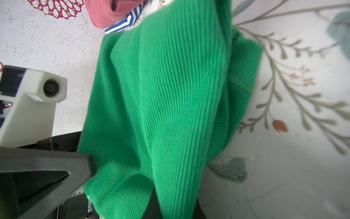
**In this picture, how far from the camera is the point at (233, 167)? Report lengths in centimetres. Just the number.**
7.6

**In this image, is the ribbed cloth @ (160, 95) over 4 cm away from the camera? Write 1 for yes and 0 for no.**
1

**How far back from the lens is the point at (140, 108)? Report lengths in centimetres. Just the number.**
9.5

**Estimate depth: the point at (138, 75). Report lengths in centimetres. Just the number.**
8.6

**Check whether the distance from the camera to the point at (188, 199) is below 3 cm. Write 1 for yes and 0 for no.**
0

